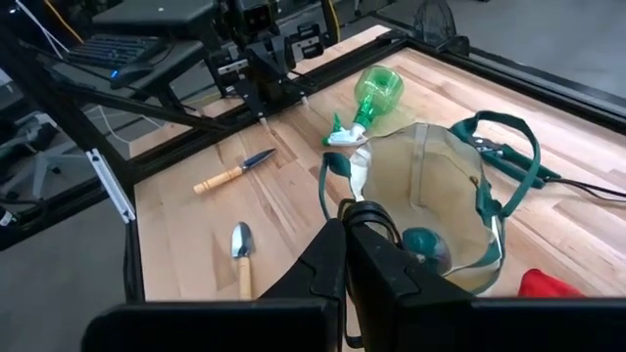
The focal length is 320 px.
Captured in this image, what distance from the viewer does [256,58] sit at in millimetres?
494

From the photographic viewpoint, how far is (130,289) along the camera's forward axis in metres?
0.491

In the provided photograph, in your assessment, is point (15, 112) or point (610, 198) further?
point (15, 112)

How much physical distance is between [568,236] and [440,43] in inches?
20.35

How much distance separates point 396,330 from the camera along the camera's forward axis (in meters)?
0.059

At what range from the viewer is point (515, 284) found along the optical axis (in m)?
0.359

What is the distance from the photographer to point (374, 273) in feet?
0.232

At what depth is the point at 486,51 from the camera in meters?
2.272

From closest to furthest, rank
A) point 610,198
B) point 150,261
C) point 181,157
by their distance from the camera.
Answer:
point 610,198 < point 150,261 < point 181,157

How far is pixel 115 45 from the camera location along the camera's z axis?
111.9 cm

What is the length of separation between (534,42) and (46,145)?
370.3cm

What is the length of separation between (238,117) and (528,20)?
107.75 inches

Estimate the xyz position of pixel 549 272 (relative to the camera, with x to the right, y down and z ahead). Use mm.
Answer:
(274, 112, 359)

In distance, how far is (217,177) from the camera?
60.2cm

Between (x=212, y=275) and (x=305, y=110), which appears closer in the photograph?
(x=212, y=275)

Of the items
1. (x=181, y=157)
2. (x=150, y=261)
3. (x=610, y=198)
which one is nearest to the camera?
(x=610, y=198)

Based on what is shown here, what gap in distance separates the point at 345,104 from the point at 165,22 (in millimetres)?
733

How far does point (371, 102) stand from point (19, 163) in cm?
303.8

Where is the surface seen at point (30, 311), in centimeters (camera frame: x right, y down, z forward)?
(-134.2, 64.5, 152.4)

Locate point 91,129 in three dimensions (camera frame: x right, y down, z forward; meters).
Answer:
(-0.414, -0.087, 0.597)

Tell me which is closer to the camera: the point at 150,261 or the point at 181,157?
the point at 150,261

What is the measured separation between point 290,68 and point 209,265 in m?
0.336

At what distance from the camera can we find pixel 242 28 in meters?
0.497
